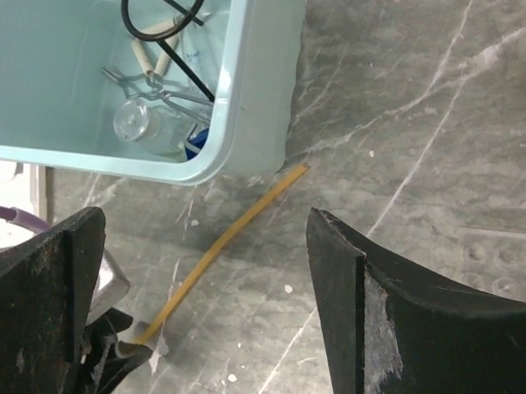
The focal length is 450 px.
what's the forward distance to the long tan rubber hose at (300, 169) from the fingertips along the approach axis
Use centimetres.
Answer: Approx. 16 cm.
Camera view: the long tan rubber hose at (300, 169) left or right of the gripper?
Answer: From what I can see, right.
